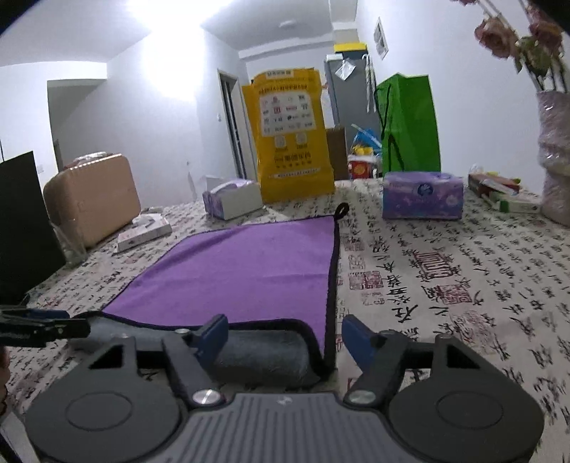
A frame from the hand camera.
Along the camera's depth axis, how much farther is pixel (357, 213) than pixel (266, 250) in inches? Leave out the unit. 3.7
Along the camera's depth axis, how much farther is pixel (112, 78) than pixel (77, 187) in inches? Leave out the unit. 72.4
Along the camera's depth axis, how much farther is pixel (202, 79) than pixel (282, 425) in inches? Leave out the unit. 99.9
Is pixel (360, 385) less than 1 in away from where the picture was taken? Nope
